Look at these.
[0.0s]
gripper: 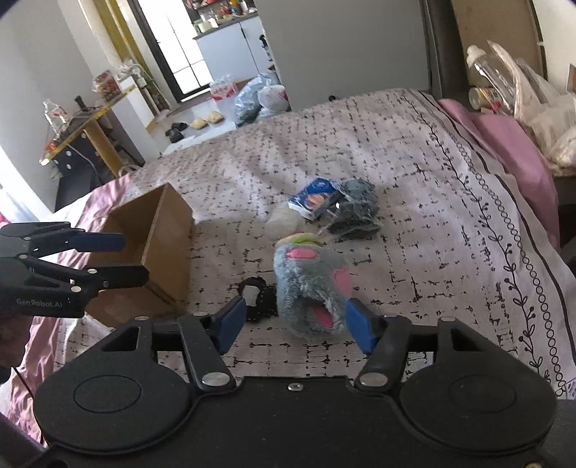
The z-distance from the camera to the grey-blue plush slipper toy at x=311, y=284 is 24 cm.
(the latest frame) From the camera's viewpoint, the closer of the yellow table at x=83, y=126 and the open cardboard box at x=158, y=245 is the open cardboard box.
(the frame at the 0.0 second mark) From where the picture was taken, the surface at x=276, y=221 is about 37 cm away.
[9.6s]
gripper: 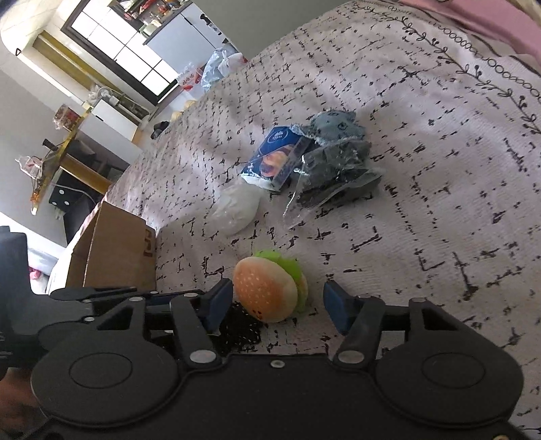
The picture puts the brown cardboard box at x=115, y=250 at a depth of 26 cm.
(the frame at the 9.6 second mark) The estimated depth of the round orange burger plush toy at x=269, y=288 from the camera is 14 cm.
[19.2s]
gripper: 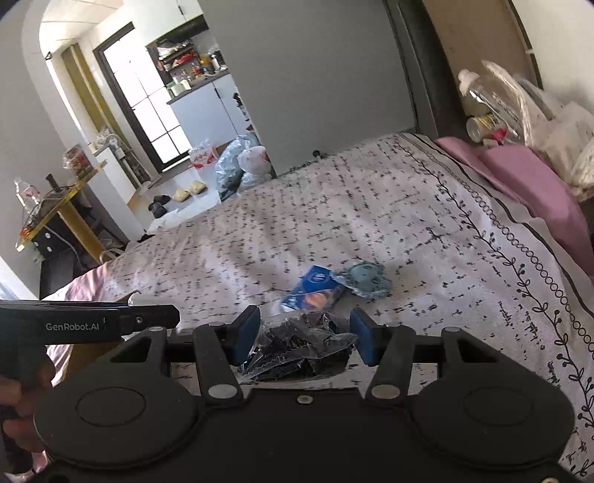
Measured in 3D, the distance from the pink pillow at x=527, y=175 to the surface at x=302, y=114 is 127 cm.
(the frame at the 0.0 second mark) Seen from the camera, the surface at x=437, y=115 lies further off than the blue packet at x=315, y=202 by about 8 cm.
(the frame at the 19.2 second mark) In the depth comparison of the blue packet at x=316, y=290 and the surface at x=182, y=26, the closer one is the blue packet at x=316, y=290.
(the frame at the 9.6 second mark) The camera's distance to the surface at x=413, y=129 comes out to 19 cm.
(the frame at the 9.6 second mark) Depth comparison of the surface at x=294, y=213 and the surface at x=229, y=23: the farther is the surface at x=229, y=23.
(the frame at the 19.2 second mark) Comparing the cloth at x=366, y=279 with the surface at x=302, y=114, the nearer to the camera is the cloth at x=366, y=279.
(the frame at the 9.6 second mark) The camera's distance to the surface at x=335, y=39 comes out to 32 cm.
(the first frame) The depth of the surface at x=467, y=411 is 4 cm.
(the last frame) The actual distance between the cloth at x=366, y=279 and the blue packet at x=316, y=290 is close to 6 cm.
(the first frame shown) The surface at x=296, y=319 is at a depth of 25 cm.
